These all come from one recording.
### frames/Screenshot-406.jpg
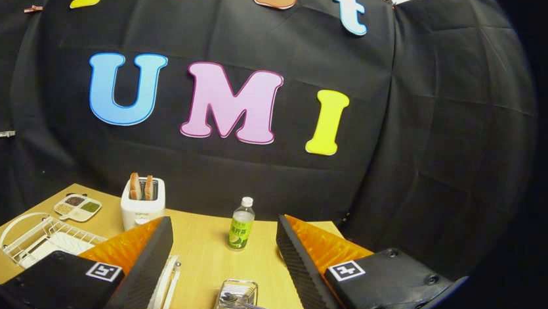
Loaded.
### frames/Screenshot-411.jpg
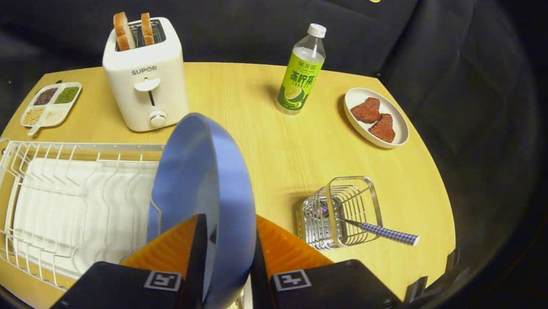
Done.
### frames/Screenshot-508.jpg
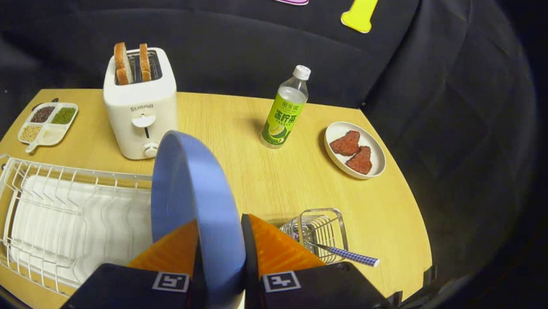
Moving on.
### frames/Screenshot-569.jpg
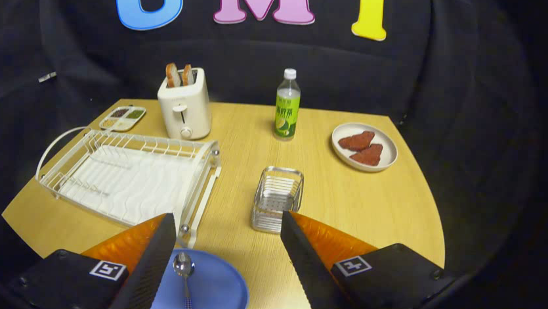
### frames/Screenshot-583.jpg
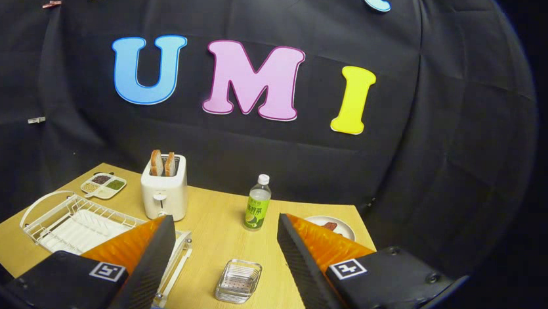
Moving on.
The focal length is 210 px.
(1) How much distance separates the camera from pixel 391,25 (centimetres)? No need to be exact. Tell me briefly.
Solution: 66 cm from the camera.
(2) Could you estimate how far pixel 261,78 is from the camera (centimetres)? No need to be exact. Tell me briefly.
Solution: Somewhere near 70 cm.
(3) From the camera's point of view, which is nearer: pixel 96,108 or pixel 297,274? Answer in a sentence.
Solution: Pixel 297,274 is closer to the camera.
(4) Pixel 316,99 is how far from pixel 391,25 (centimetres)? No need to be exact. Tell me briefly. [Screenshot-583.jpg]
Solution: Estimated: 54 cm.
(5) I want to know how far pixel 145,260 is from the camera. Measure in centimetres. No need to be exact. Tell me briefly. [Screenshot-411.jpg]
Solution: Depth: 8 cm.
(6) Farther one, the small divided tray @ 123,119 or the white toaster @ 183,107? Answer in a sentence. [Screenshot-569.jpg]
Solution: The small divided tray, it's more distant.
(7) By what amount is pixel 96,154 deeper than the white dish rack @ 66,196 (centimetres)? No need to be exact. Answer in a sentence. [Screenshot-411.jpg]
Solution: My estimate is 6 cm.
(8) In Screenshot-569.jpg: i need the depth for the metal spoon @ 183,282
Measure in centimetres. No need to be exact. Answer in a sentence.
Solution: I'd say 26 cm.
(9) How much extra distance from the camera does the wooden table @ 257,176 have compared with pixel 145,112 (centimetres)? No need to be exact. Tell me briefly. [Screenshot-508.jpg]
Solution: About 15 cm.
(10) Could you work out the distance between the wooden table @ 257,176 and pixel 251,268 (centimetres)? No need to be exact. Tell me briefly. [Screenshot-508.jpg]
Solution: Around 34 cm.
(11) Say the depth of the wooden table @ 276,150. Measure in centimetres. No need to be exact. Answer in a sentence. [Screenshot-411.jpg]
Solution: I'd estimate 38 cm.
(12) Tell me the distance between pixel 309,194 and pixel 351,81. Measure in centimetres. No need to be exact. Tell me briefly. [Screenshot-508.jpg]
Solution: 62 cm
